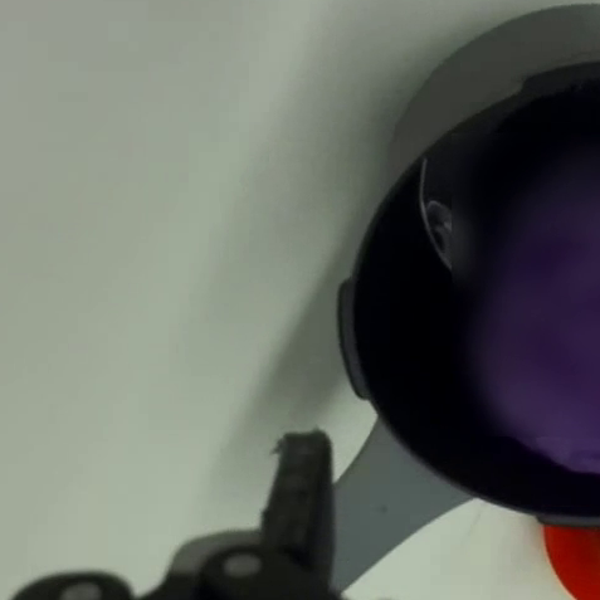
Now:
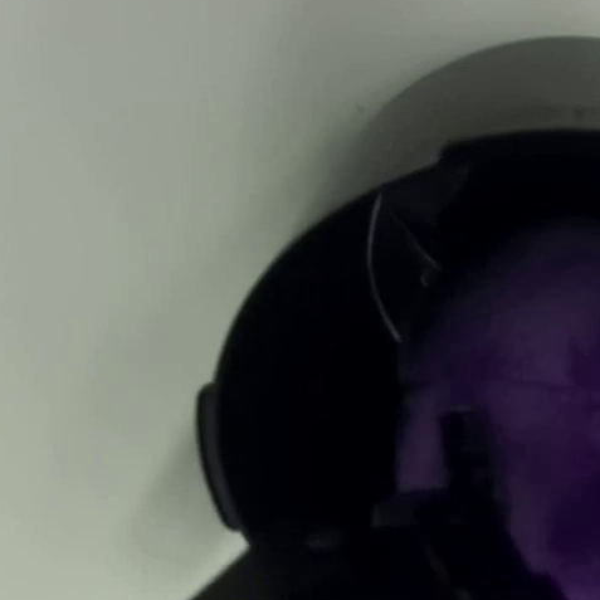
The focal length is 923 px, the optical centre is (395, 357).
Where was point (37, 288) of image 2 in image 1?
[136, 249]
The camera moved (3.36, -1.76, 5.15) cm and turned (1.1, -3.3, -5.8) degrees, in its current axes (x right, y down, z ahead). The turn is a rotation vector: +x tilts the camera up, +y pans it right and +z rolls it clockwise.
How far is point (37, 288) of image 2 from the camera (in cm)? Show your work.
Same point in image 1: (136, 249)
Lens distortion: small
Corrected for the turn = (136, 249) rotated by (-1.1, 3.3, 5.8) degrees = (204, 246)
Shift in x = 204 - 37 = 167 px
Pixels from centre = 204 - 395 = -191 px
Depth = (focal length × move right - pixels from centre × move ahead) / shift = (923 × 3.36 - (-191) × 5.15) / 167 = (3101.28 - (-983.65)) / 167 = 4084.93 / 167 = 24.5 cm
